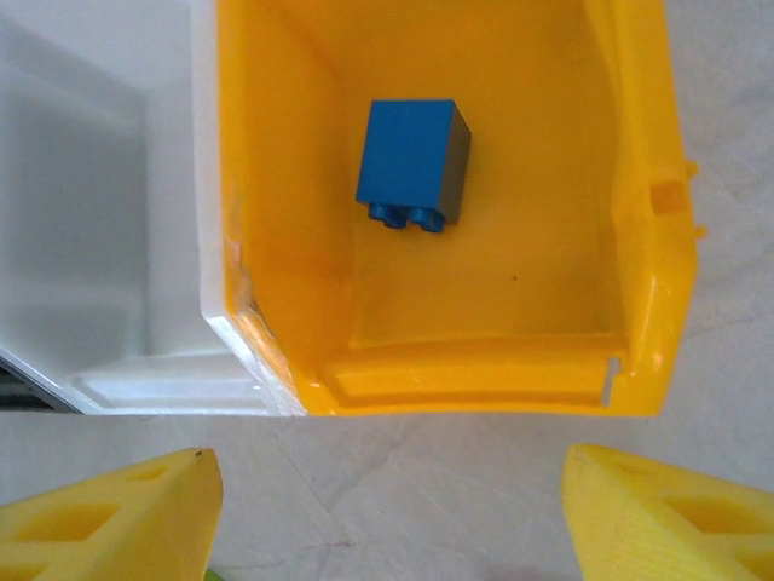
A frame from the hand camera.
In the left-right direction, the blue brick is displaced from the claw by 1.1 cm right.
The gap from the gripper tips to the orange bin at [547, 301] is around 11.3 cm.
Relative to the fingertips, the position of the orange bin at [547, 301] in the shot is higher.
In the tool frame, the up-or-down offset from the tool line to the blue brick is 4.7 cm up.
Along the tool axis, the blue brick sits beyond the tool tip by 10.7 cm.
